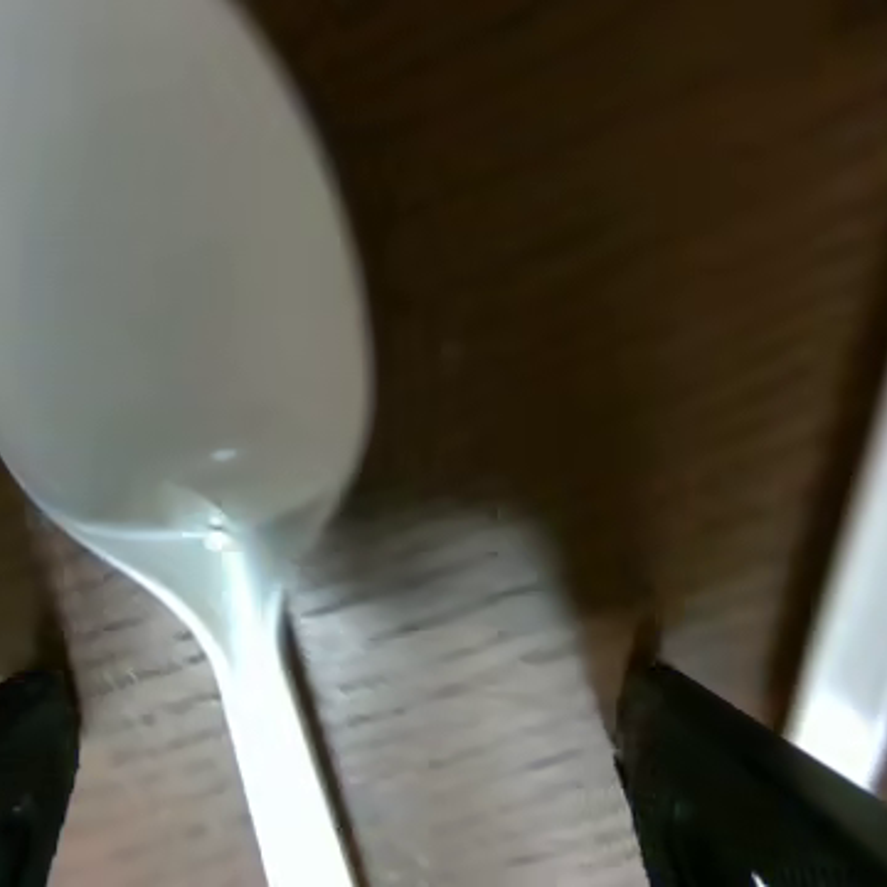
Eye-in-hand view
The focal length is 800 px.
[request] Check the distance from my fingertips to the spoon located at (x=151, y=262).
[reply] 5.8 centimetres
